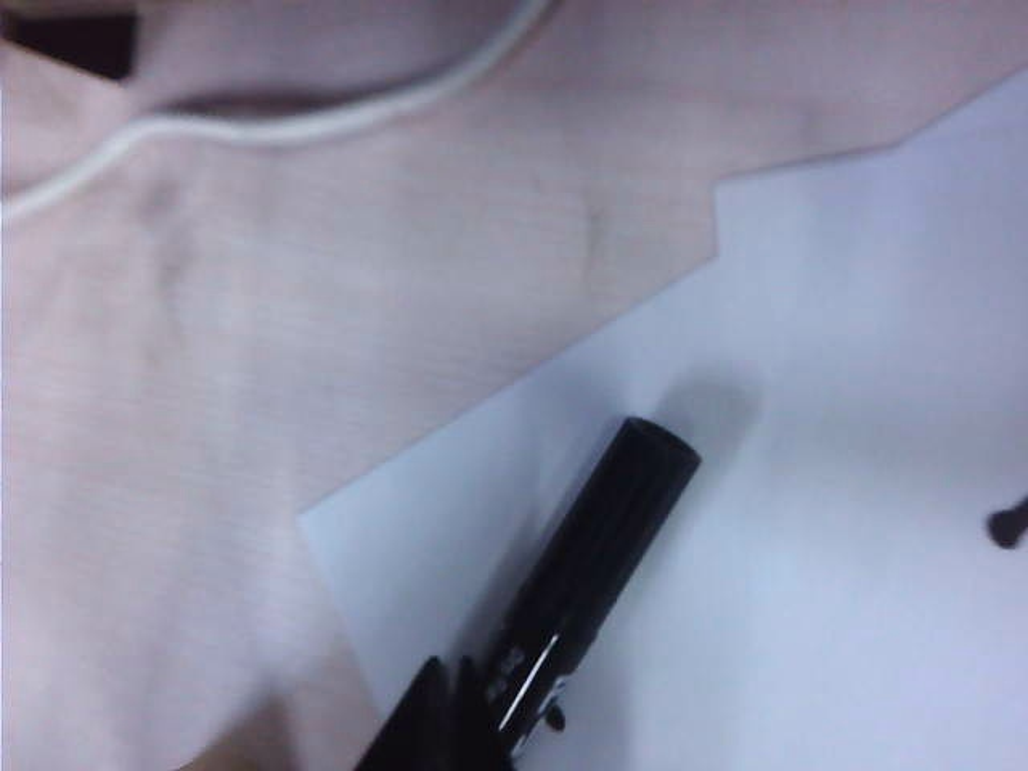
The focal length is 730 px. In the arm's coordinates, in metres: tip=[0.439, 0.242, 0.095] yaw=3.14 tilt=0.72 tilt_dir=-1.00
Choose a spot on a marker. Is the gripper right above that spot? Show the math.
Marker: pixel (598, 556)
Going straight down, the gripper lands at: (564, 604)
Offset right in the picture: about 0.006 m
Offset up in the picture: about 0.009 m
Picture right, in the arm's axes = (cos(yaw), sin(yaw)) = (cos(3.14), sin(3.14)) = (-1.000, 0.002)
Picture up, in the arm's axes = (-sin(yaw), cos(yaw)) = (-0.002, -1.000)
Move = offset right * picture right + offset up * picture up = 0.006 * (-1.000, 0.002) + 0.009 * (-0.002, -1.000) = (-0.006, -0.009) m
New position = tip + move = (0.439, 0.242) + (-0.006, -0.009) = (0.433, 0.233) m
Distance to move = sqrt((-0.006)^2 + (-0.009)^2) = 0.011 m
Lined up (within 0.02 m)? 0.011 < 0.02, so yes
